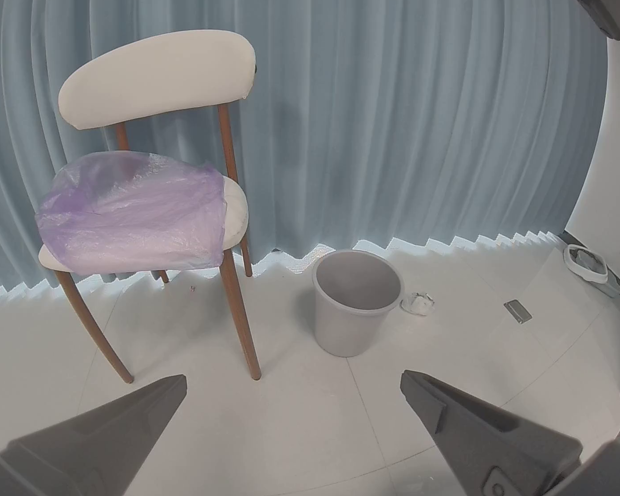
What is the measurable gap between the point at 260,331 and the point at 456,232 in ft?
3.525

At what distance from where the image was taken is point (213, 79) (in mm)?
423

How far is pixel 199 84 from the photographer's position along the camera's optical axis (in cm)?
42.9

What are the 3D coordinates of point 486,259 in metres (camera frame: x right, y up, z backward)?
(0.993, -0.050, -1.123)

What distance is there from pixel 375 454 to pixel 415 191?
978mm

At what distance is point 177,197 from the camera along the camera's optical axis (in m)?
0.378

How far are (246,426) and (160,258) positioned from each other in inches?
20.49

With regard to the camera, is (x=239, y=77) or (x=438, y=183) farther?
(x=438, y=183)

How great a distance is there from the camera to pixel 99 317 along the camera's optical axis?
657 mm

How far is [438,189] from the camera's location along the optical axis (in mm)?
959

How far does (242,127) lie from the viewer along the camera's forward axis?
637mm

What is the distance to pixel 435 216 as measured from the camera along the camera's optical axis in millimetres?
1029

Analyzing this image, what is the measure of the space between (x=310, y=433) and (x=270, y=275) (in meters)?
0.631

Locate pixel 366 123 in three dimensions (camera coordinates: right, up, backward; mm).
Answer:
(195, 422, -726)

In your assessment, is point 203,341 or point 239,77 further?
point 203,341

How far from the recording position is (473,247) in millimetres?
1216

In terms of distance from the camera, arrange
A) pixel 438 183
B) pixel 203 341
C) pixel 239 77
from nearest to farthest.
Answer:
pixel 239 77 < pixel 203 341 < pixel 438 183

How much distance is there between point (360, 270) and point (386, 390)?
0.369 meters

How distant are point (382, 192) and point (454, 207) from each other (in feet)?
1.274

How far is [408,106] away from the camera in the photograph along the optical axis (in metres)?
0.747

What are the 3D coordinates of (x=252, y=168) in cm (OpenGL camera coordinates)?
(-18.6, 26.4, -72.4)

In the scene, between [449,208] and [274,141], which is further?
[449,208]

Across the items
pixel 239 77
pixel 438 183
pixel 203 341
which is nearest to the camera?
pixel 239 77
